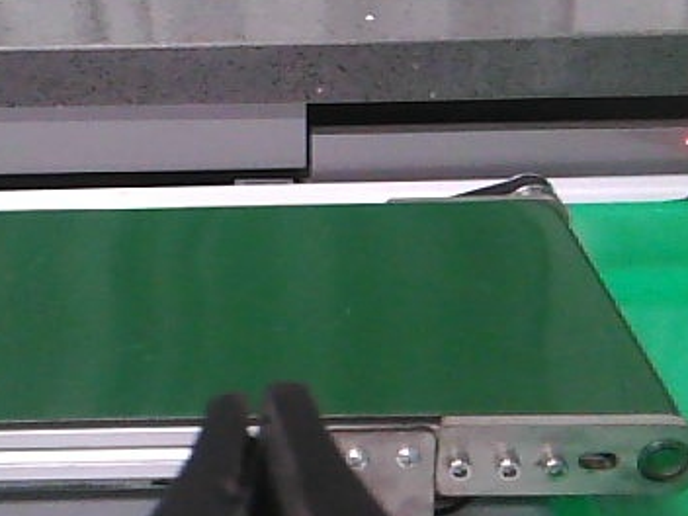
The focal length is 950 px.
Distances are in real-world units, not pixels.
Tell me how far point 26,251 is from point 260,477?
0.32 m

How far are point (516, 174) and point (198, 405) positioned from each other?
1.169 feet

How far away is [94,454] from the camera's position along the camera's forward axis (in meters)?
0.30

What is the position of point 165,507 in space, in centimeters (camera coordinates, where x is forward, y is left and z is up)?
(8.7, 1.6, -2.2)

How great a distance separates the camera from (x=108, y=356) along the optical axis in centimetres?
32.8

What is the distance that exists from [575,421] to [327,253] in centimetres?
12.8

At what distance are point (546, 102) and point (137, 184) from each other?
0.858 feet

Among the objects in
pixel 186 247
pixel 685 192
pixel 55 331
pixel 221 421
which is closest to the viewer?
pixel 221 421

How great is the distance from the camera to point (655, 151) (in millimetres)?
606

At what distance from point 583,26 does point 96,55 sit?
288 millimetres

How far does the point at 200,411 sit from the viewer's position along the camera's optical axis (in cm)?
30.3

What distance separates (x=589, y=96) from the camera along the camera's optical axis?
57.2cm

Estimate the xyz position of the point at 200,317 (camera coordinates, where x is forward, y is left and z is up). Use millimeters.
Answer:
(348, 53, -22)

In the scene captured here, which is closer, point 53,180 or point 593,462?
point 593,462

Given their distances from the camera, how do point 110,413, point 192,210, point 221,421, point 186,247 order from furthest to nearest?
point 192,210 → point 186,247 → point 110,413 → point 221,421

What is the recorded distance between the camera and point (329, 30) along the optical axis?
57.2 centimetres

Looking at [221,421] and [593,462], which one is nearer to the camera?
[221,421]

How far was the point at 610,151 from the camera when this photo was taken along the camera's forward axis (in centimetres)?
60.5

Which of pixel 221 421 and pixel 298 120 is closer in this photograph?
pixel 221 421

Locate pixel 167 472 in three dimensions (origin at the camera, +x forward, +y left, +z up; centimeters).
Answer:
(30.6, 5.6, -6.8)

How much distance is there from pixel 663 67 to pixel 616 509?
0.988 feet

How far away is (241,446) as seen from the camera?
3.85 inches

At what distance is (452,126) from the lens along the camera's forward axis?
23.54 inches
